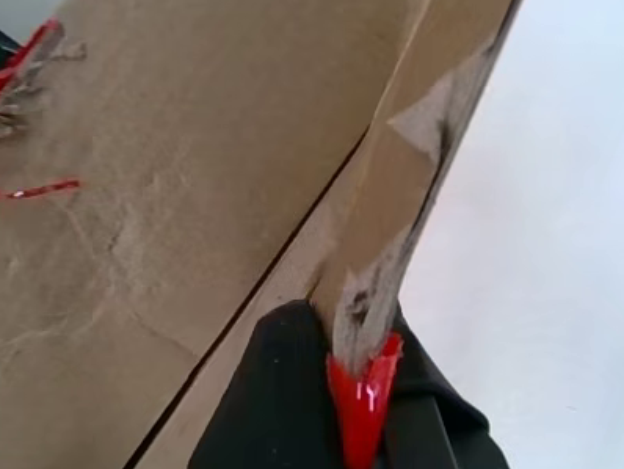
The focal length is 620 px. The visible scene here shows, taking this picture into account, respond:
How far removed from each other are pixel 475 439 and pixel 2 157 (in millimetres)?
88

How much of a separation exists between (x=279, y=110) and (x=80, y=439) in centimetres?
7.0

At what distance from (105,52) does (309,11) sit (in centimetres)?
4.0

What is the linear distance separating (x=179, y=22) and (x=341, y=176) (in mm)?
40

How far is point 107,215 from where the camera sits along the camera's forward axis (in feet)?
0.36

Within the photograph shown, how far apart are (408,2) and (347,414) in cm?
9.0

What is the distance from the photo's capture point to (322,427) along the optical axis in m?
0.06

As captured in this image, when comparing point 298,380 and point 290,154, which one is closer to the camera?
point 298,380

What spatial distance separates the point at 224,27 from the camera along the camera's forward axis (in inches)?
4.55

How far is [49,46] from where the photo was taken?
0.345ft

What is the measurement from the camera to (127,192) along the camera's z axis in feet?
0.36

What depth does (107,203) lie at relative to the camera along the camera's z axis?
0.359 ft

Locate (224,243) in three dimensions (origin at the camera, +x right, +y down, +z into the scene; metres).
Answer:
(-0.016, 0.002, 0.112)

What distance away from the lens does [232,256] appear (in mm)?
112

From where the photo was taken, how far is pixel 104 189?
0.358ft

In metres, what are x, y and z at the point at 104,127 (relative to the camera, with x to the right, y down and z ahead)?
(-0.037, -0.019, 0.108)

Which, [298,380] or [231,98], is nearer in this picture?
[298,380]

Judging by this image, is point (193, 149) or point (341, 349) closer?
point (341, 349)

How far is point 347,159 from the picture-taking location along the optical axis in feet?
0.38

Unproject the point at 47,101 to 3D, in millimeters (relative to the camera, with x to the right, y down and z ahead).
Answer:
(-45, -23, 105)
